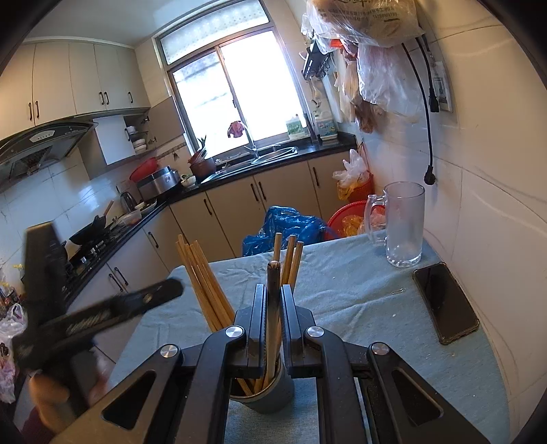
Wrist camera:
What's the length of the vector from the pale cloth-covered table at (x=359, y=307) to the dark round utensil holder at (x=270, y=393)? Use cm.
21.1 centimetres.
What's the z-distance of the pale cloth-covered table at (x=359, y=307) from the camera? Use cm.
31.4 centimetres.
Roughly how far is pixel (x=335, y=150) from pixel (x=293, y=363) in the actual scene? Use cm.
133.7 centimetres.
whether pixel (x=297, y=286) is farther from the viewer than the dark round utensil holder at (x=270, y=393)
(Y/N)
Y.
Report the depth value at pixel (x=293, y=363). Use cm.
6.6 centimetres.
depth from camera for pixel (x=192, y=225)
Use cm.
157.6 centimetres.
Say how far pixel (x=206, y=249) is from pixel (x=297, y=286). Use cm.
140.2 centimetres.
